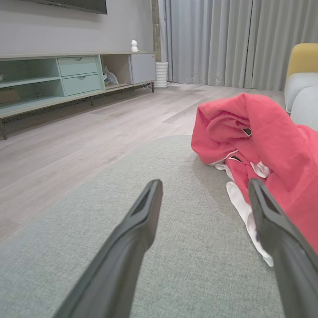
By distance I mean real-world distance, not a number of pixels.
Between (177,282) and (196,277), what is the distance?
17 millimetres

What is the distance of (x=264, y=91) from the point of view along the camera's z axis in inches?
116.06

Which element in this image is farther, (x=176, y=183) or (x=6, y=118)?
(x=6, y=118)

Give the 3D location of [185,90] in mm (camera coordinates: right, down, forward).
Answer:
(382, -972, 3094)

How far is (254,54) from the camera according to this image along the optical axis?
3058 mm

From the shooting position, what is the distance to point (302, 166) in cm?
17.5

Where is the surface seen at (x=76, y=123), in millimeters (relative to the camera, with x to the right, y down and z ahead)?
(-619, -268, 1833)

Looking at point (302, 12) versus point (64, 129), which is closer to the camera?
point (64, 129)

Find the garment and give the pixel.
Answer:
(296, 172)

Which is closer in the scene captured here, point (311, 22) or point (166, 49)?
point (311, 22)

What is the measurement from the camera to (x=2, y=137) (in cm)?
163.0

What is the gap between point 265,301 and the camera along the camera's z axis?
150 millimetres

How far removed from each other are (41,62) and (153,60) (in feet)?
4.42

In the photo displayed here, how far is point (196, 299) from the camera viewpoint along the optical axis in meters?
0.16

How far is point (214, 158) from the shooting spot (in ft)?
1.00

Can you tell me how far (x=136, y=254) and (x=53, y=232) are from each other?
0.23 meters

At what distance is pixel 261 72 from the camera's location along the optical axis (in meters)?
3.10

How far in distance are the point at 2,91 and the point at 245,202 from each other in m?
1.99
